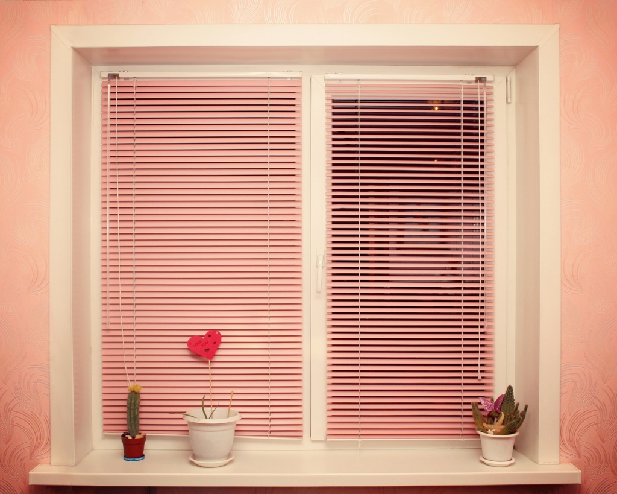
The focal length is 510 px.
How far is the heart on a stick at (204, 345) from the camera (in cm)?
192.8
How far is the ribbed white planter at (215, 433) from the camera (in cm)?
178.9
